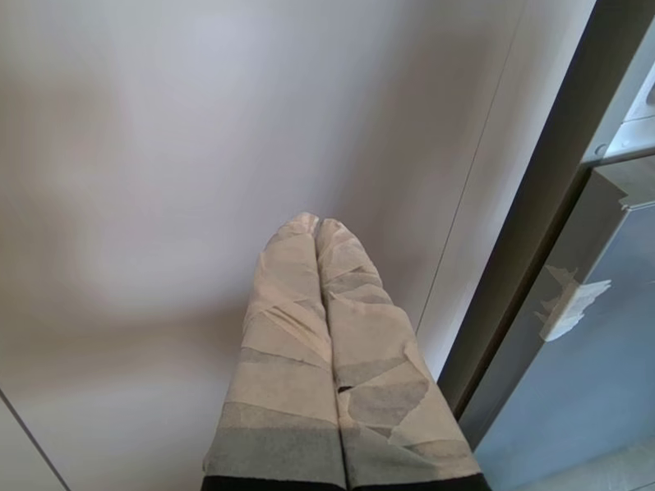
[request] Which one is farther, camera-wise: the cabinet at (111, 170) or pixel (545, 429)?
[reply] pixel (545, 429)
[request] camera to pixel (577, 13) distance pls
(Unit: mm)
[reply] 443
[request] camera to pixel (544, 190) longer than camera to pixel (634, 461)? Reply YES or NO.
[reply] NO
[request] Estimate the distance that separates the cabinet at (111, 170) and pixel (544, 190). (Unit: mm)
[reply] 439
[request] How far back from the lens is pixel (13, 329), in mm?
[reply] 428
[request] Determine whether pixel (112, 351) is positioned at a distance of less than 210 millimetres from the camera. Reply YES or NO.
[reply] NO
